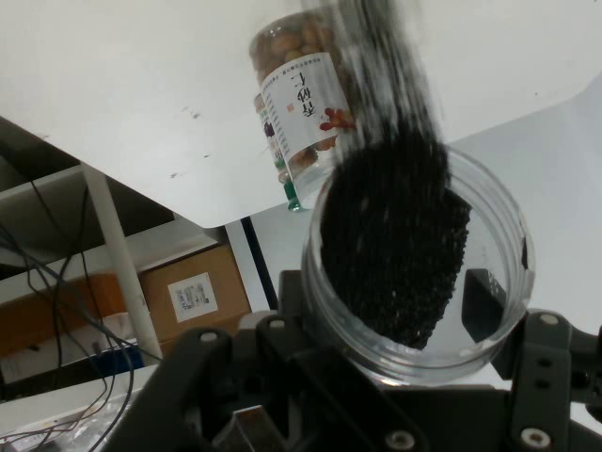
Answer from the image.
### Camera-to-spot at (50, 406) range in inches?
31.6 inches

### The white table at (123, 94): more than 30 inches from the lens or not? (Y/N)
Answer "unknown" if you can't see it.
N

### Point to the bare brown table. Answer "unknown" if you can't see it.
unknown

